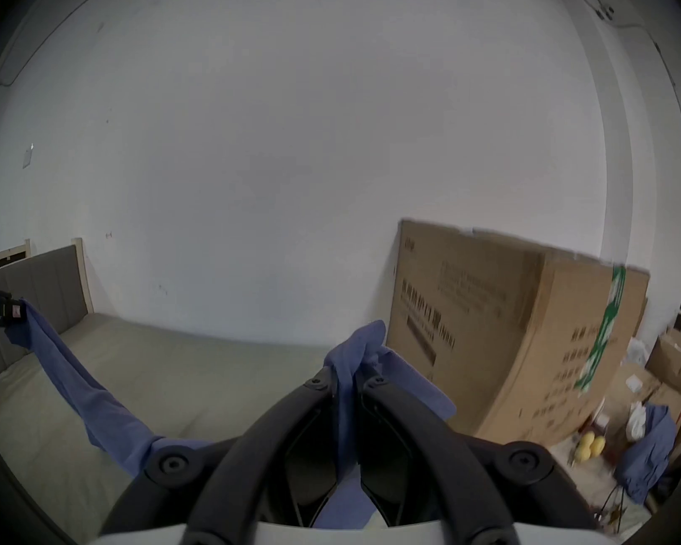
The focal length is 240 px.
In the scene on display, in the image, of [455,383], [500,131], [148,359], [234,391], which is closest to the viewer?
[455,383]

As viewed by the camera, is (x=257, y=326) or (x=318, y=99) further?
(x=257, y=326)

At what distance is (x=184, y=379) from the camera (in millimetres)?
584

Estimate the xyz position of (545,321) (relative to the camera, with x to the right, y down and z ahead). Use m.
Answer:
(0.259, 0.065, 0.225)

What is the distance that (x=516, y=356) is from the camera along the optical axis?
242 millimetres

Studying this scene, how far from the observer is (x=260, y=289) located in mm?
831

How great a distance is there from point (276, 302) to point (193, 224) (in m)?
0.42

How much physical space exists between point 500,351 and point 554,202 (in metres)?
1.02

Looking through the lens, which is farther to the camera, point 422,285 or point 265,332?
point 265,332

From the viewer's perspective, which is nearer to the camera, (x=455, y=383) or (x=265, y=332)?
(x=455, y=383)

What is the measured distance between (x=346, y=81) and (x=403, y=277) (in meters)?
0.70

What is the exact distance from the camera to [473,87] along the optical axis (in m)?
0.65

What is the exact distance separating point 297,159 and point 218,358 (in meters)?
0.72

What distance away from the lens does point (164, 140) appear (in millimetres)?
661

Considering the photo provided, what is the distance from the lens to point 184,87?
1.989 ft

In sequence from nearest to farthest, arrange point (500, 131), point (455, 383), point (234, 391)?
1. point (455, 383)
2. point (234, 391)
3. point (500, 131)

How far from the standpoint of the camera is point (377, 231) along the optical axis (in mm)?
795

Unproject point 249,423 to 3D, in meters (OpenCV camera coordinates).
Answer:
(-0.226, 0.371, 0.486)

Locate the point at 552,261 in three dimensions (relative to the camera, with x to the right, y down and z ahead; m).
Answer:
(0.249, -0.010, 0.206)

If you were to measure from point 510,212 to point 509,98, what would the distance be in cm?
51.1

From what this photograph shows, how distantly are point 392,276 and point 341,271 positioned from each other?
0.18 metres

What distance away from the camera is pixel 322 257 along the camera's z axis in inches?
31.95

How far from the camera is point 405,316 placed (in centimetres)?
69.8
